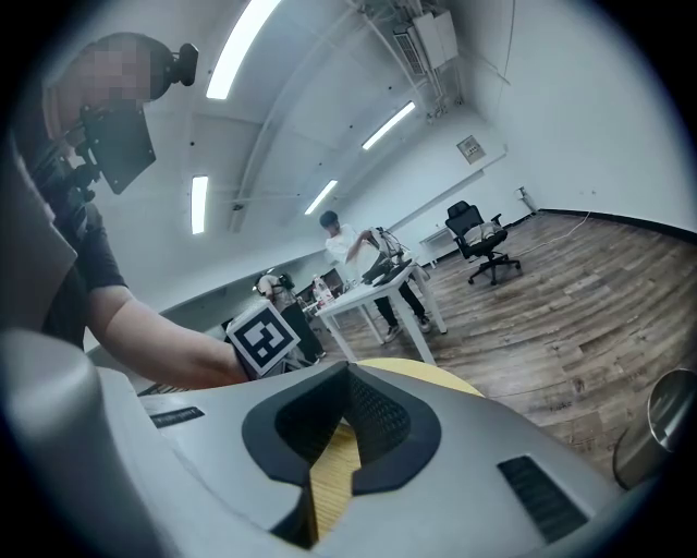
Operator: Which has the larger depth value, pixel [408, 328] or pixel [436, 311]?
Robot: pixel [436, 311]
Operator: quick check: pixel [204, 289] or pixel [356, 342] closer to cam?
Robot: pixel [356, 342]
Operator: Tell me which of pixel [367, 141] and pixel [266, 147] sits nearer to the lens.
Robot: pixel [266, 147]
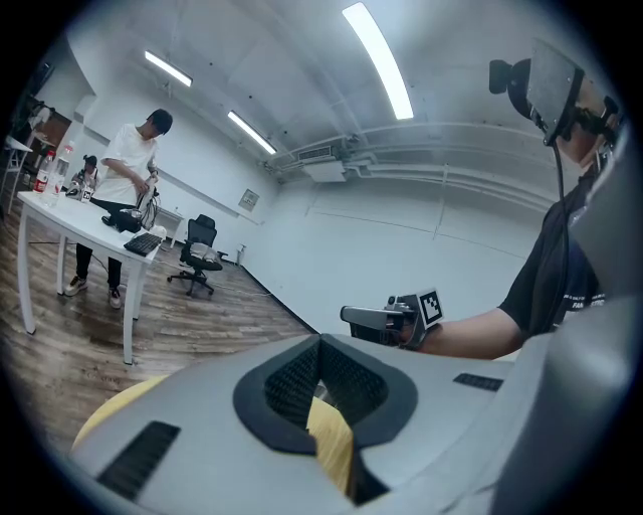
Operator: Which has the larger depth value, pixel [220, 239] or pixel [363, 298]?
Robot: pixel [220, 239]
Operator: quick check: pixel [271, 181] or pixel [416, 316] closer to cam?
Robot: pixel [416, 316]
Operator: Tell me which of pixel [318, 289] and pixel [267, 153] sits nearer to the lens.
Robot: pixel [318, 289]
